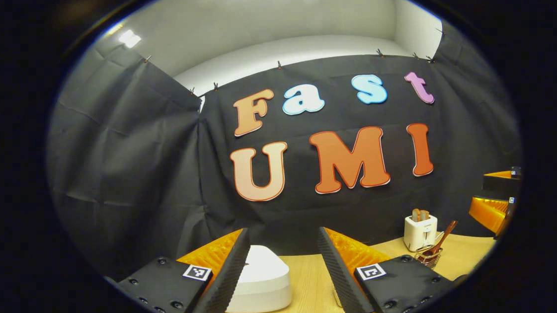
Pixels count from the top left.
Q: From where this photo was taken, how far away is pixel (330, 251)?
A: About 9.7 cm.
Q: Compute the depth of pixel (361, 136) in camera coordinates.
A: It's 36.1 cm away.
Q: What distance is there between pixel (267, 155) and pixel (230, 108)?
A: About 30.6 cm.
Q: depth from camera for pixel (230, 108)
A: About 60.7 cm.
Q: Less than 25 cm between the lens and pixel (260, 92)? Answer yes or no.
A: No.
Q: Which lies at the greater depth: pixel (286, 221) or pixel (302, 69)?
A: Pixel (302, 69) is the farther one.
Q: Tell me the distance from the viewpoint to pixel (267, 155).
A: I'd say 46.9 cm.
